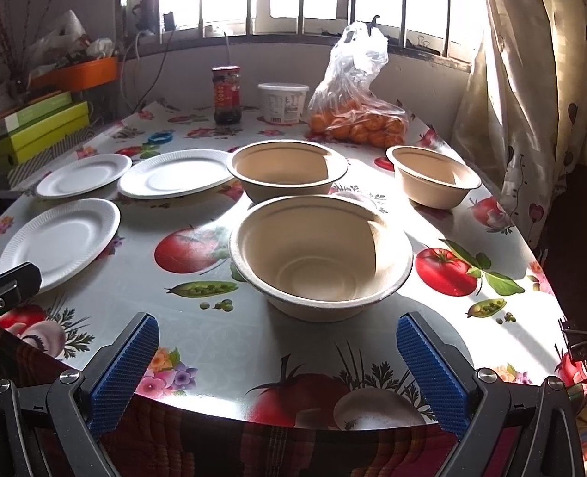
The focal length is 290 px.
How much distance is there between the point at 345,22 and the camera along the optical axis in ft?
2.074

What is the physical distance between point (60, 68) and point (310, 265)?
0.864 meters

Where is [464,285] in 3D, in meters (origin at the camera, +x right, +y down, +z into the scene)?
(0.160, 0.044, 0.228)

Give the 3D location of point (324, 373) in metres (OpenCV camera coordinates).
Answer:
(0.020, 0.085, 0.165)

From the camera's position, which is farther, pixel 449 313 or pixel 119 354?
pixel 449 313

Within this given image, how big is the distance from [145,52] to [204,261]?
79.1cm

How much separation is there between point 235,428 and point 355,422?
0.067 metres

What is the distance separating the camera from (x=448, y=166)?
36.1 centimetres

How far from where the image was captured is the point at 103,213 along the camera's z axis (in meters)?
0.284

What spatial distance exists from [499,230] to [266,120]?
0.535 m

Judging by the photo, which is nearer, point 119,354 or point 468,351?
point 119,354

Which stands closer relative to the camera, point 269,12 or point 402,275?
point 402,275

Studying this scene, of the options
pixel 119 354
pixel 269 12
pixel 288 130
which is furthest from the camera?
pixel 269 12

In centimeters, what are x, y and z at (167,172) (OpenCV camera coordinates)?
(-18.2, -9.6, 37.6)

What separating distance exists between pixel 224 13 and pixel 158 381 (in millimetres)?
871

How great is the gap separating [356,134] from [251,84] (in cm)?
37.8

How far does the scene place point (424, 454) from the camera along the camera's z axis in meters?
0.122

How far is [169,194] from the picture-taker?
28.8 centimetres

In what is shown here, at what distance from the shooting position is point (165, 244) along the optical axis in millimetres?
259

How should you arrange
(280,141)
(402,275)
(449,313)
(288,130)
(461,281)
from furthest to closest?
1. (288,130)
2. (280,141)
3. (461,281)
4. (449,313)
5. (402,275)

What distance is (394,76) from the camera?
0.655 m

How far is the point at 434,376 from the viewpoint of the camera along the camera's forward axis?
3.04 inches

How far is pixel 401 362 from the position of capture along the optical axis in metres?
0.170
